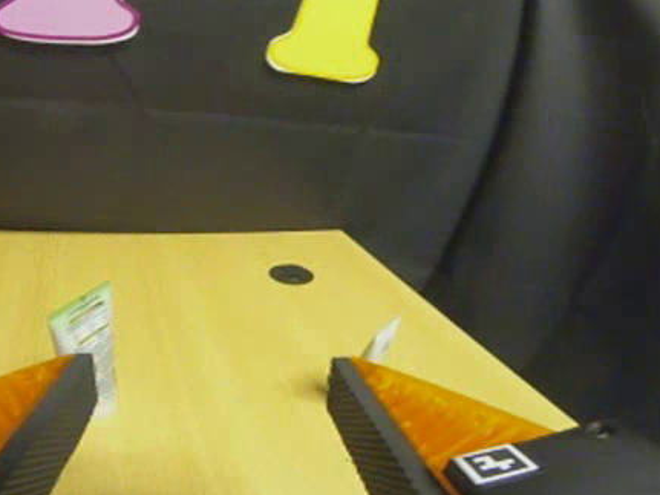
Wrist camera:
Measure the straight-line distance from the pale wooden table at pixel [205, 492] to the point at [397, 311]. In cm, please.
35.5 cm
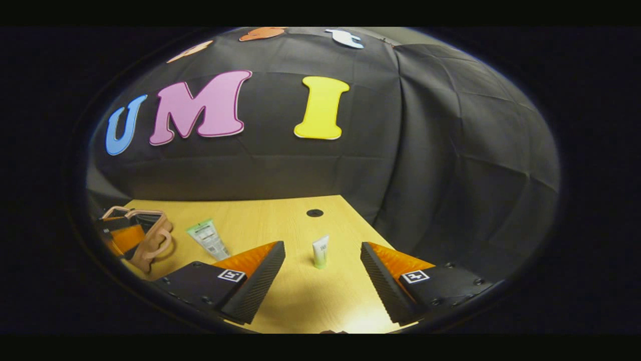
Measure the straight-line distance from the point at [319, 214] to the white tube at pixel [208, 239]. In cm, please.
36.2 cm
